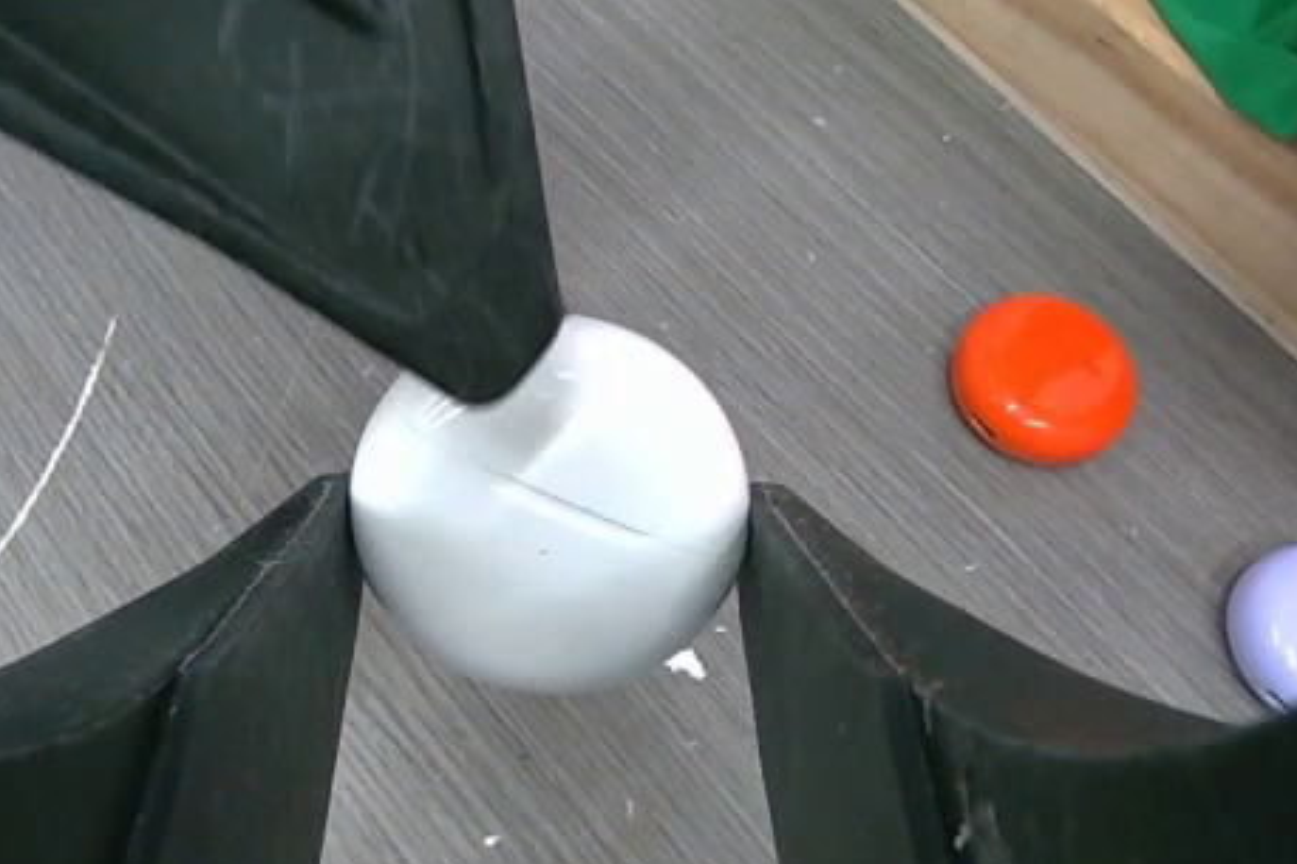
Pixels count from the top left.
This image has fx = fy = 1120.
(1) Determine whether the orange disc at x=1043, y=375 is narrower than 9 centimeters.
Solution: Yes
